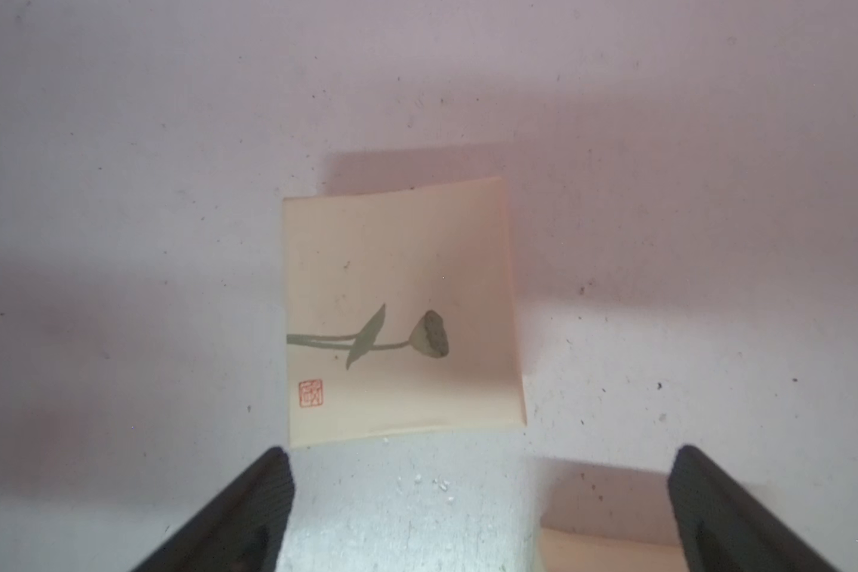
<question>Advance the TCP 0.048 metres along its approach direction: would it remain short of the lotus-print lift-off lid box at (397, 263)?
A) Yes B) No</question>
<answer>A</answer>
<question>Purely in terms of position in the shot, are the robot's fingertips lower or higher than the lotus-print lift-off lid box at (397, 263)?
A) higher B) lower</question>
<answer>B</answer>
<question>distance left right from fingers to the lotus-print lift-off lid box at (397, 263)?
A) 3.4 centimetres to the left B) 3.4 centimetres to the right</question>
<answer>A</answer>
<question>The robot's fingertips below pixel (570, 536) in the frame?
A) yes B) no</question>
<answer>B</answer>
